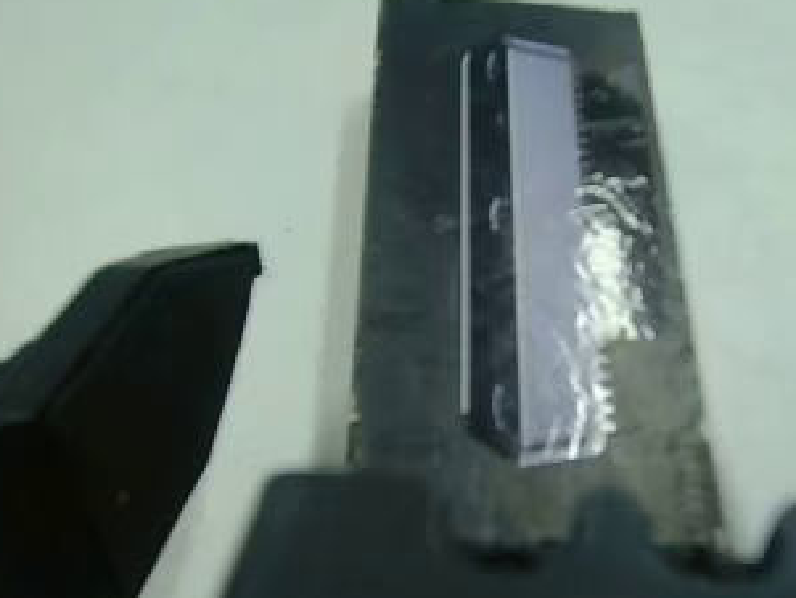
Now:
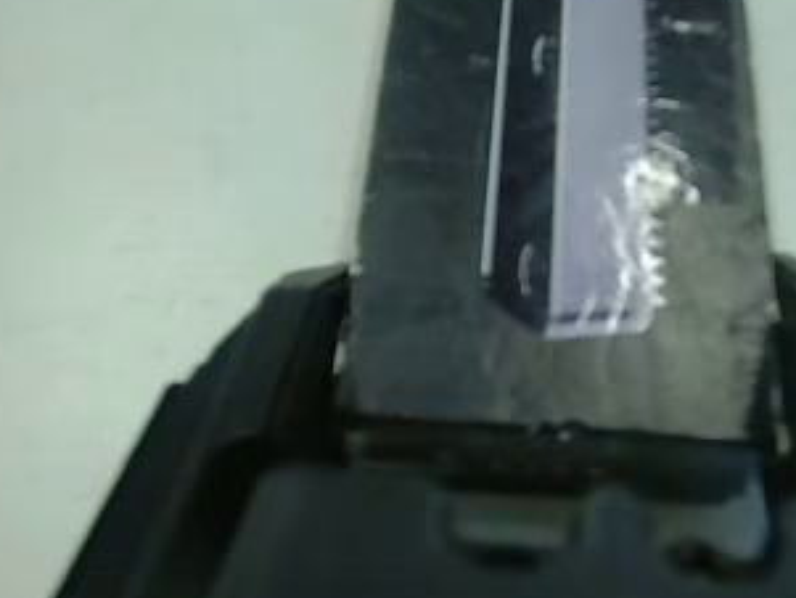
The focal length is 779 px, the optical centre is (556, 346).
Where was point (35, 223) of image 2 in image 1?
hidden
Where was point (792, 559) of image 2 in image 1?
on the gripper
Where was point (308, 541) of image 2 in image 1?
on the gripper
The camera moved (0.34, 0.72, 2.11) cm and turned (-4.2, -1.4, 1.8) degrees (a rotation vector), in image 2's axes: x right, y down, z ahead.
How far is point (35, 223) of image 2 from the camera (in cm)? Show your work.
Match in image 1: hidden, so can't triangulate
Depth by eye ≈ 13.3 cm
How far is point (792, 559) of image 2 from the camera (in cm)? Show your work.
Match in image 1: it moves with the camera, so can't triangulate
Depth by eye ≈ 5.5 cm
